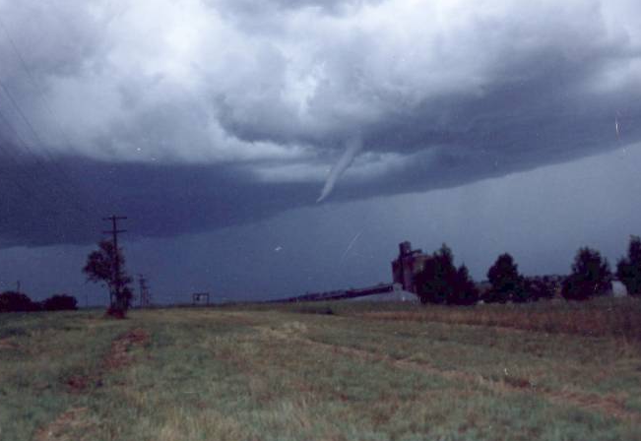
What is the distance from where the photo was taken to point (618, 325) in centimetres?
2926

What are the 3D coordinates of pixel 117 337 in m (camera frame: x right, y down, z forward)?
(-11.58, 6.67, 38.76)

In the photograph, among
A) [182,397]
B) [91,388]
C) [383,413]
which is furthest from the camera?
[91,388]

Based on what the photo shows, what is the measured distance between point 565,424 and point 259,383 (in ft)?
25.3

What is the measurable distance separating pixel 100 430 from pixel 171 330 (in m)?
30.6

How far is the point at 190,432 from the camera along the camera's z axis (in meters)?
10.5

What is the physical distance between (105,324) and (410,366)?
43298mm

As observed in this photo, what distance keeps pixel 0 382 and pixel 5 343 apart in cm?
1905

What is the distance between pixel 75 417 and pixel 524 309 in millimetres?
37474

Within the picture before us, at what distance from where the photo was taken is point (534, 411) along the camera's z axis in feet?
37.0

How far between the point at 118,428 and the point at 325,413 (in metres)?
3.50

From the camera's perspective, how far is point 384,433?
1028cm

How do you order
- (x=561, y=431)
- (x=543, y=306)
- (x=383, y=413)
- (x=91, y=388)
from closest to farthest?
(x=561, y=431)
(x=383, y=413)
(x=91, y=388)
(x=543, y=306)

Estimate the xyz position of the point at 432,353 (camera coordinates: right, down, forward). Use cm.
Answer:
(369, 438, 2210)

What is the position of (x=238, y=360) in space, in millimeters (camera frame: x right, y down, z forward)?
(-2643, 4546, 21914)

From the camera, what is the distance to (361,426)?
1082 cm

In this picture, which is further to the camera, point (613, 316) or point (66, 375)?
point (613, 316)

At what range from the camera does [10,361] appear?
2459cm

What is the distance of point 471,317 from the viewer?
151ft

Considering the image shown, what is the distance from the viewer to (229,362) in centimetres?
2140

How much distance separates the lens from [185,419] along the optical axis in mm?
11631

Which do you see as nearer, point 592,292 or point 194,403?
point 194,403

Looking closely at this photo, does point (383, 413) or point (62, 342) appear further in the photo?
point (62, 342)
